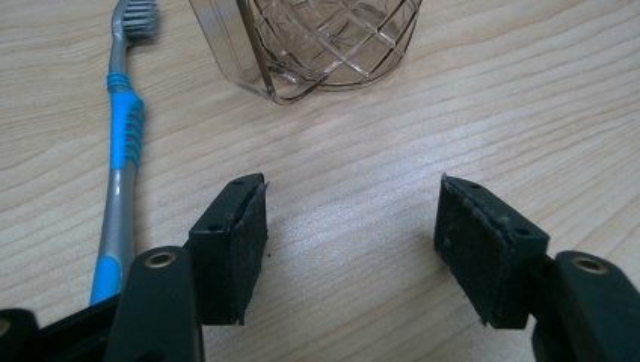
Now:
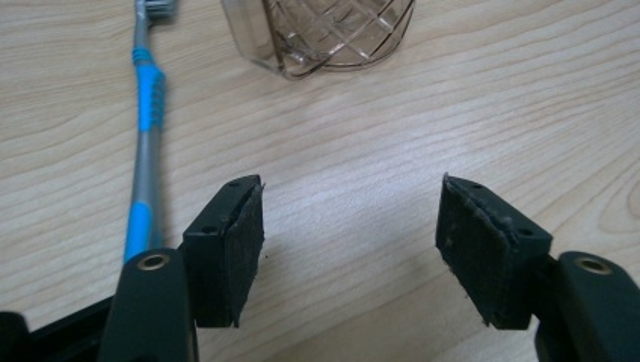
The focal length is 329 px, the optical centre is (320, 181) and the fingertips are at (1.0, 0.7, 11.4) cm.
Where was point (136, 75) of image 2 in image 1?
[110, 103]
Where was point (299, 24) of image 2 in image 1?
[291, 42]
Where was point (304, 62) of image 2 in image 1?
[297, 82]
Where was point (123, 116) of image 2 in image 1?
[96, 150]
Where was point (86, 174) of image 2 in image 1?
[52, 218]
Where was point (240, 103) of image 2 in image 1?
[227, 130]
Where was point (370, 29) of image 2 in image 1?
[370, 44]
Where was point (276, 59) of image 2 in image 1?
[264, 82]
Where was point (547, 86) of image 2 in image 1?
[568, 100]
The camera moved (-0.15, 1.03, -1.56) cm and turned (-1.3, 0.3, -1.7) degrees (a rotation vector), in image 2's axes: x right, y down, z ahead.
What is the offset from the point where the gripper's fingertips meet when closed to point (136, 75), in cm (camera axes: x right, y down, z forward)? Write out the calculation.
In image 1: (110, 103)
Lens distortion: small
With the camera's turn undone = (110, 103) rotated by (1.3, -0.3, 1.7) degrees = (109, 88)
Parallax in x = 109 - 136 = -27 px
Pixels from centre = 109 - 320 = -211 px
Depth = (focal length · move right - pixels from centre · move ahead) / parallax = (329 · (-0.15) - (-211) · (-1.56)) / (-27) = (-49.35 - 329.16) / (-27) = -378.51 / (-27) = 14.0 cm
Right of the camera = (x - centre x) · depth / focal length = (136 - 320) · 14.0 / 329 = -7.8 cm
Down from the camera = (y - centre y) · depth / focal length = (75 - 181) · 14.0 / 329 = -4.5 cm
Offset = (right, down, depth) - fingertips = (-7.8, -4.5, 14.0) - (1.0, 0.7, 11.4) = (-8.8, -5.2, 2.6) cm
Between the fingers? no
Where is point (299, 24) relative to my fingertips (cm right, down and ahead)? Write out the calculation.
In image 1: (291, 42)
Lens distortion: small
With the camera's turn undone = (291, 42) rotated by (1.3, -0.3, 1.7) degrees = (293, 32)
Parallax in y = 32 - 24 = 8 px, too small to triangulate
Depth ≈ 14.0 cm
Right of the camera = (x - centre x) · depth / focal length = (299 - 320) · 14.0 / 329 = -0.9 cm
Down from the camera = (y - centre y) · depth / focal length = (24 - 181) · 14.0 / 329 = -6.7 cm
Offset = (right, down, depth) - fingertips = (-0.9, -6.7, 14.0) - (1.0, 0.7, 11.4) = (-1.9, -7.4, 2.6) cm
Between the fingers? no
